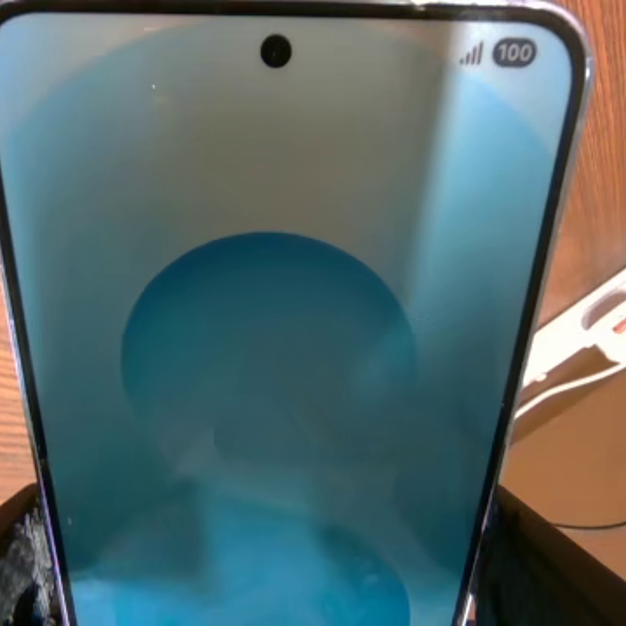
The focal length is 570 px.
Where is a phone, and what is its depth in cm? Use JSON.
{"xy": [275, 166], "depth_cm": 6.8}
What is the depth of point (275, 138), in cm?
6.7
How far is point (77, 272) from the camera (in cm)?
7.2
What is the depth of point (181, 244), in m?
0.07
